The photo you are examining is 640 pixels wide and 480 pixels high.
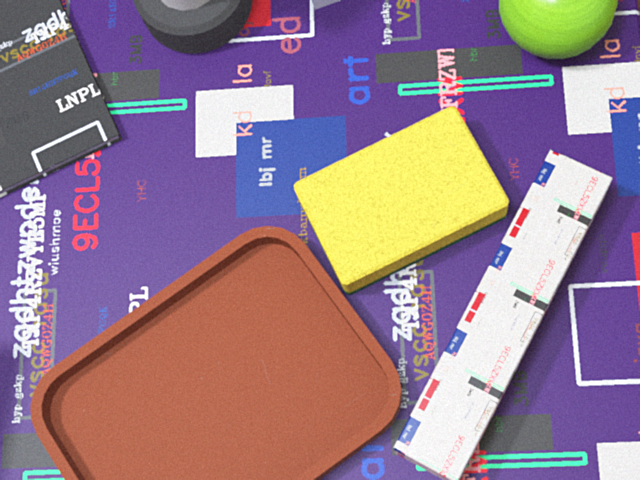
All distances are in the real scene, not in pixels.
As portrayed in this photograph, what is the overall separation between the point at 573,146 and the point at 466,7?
0.120 meters

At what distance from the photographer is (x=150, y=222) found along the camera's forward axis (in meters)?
0.725

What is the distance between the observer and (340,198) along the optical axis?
68.3 centimetres

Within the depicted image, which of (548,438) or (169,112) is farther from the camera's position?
(169,112)

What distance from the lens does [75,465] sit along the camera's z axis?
2.234 feet

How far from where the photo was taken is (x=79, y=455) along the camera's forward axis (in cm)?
68.5

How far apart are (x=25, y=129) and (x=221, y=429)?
0.240 m

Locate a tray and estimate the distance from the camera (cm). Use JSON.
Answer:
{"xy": [223, 377], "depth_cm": 68.9}

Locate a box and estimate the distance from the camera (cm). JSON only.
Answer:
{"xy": [502, 317], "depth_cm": 64.6}

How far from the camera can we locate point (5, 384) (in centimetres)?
70.5

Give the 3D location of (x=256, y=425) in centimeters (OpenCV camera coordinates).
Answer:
(-3.8, 11.2, 67.8)

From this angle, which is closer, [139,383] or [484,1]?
[139,383]

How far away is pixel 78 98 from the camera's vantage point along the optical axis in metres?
0.745

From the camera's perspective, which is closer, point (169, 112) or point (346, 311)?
point (346, 311)

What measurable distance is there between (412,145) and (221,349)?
0.566 feet

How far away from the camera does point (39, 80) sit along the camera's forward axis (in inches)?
29.58

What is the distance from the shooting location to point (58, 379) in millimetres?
688

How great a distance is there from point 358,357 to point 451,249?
89 millimetres

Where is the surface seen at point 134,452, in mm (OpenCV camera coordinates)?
(-113, 129, 682)
